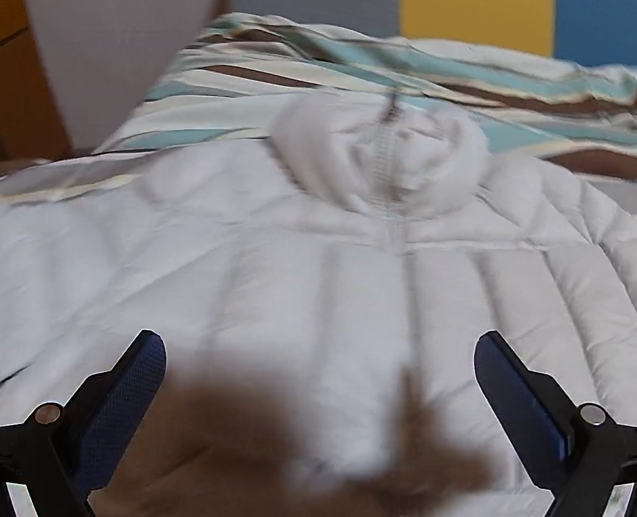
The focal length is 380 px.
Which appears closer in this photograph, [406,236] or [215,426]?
[215,426]

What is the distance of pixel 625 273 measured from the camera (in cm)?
20.0

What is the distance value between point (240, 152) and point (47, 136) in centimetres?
144.3

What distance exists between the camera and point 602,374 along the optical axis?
0.153 meters

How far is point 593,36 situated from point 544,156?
666 mm

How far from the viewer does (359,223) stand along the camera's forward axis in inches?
9.48

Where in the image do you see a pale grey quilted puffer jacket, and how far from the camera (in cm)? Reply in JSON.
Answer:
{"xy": [321, 275], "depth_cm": 21.6}

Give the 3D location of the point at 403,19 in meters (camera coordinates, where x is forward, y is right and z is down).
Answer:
(0.668, 0.179, -0.498)

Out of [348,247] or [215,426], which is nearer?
[215,426]

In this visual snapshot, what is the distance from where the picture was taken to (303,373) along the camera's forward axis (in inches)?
6.70

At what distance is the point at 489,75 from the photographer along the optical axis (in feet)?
2.156

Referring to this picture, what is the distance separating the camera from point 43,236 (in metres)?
0.209

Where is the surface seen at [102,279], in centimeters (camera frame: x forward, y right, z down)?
(20.2, -13.0, 1.4)

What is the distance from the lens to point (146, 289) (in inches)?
7.93

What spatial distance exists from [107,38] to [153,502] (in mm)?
1431

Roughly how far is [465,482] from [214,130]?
40.8cm

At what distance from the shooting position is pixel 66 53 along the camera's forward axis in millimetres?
1061

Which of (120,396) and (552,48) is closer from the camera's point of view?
(120,396)
